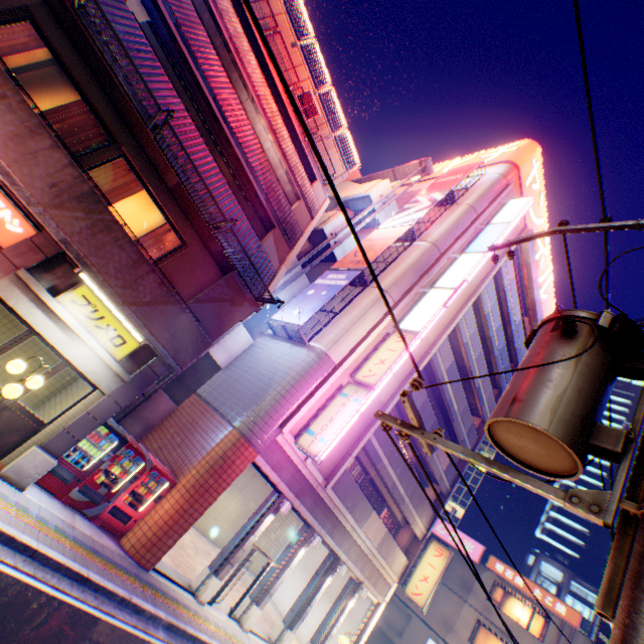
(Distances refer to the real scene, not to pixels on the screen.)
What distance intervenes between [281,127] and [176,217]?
336 inches

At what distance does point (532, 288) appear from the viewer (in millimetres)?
25375

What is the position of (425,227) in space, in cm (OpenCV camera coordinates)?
(597, -544, 1862)

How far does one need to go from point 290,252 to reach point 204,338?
5485mm

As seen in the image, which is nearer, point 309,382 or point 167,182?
point 167,182

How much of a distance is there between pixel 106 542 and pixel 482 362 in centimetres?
2194

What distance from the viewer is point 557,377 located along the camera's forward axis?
2990mm

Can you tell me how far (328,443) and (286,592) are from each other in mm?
16054

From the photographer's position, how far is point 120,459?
9578 mm

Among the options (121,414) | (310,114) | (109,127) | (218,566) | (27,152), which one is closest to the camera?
(27,152)

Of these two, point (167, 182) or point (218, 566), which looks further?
point (218, 566)

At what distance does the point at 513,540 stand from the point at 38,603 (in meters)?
61.3

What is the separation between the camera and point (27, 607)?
5.66 meters

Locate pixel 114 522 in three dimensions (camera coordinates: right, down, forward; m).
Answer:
(-6.17, 5.96, 9.56)

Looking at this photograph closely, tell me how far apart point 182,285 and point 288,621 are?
50.7ft

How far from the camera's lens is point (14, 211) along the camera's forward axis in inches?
279

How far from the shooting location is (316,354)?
13.5 meters

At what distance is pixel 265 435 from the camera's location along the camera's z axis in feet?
38.8

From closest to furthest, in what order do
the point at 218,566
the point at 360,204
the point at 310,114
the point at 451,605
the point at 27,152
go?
the point at 27,152 < the point at 218,566 < the point at 310,114 < the point at 360,204 < the point at 451,605

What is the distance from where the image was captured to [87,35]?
6.95m

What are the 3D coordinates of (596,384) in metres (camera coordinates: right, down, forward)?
(2.52, 0.58, 2.96)

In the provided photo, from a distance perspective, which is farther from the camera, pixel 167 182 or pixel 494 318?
pixel 494 318

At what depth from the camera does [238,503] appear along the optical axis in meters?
20.2
